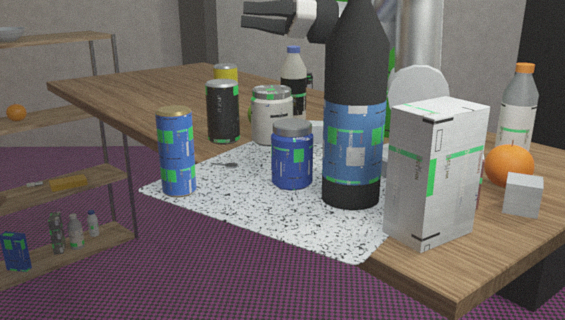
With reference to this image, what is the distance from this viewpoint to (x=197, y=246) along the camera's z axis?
7.852ft

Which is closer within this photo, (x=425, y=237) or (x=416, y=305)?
(x=425, y=237)

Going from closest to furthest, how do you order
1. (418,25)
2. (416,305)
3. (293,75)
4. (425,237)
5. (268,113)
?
(425,237) < (418,25) < (268,113) < (293,75) < (416,305)

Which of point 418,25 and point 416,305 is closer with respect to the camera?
point 418,25

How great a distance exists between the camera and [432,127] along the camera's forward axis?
0.562 metres

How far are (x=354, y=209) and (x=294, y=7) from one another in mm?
333

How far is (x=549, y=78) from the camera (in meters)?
1.681

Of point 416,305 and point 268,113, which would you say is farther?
point 416,305

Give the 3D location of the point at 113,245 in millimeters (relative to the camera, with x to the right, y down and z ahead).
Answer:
(-801, 403, 2390)

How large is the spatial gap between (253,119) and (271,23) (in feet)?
0.661

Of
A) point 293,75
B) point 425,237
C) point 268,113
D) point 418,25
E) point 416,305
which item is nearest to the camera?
point 425,237

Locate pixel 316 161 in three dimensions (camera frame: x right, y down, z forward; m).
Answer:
(0.062, 0.002, 0.922)

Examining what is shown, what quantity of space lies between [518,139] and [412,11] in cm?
33.3

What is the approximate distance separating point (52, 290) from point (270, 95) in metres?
1.579

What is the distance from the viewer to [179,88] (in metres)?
1.520

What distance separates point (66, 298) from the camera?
6.602 ft

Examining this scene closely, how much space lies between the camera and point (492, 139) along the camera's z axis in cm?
104.2

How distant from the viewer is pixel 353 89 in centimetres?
66.8

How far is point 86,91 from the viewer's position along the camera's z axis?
1480mm

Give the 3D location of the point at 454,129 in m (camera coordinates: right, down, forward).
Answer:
(0.199, -0.036, 0.582)

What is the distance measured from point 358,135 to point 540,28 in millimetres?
1297

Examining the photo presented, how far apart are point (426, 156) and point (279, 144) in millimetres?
258

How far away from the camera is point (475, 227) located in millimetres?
684
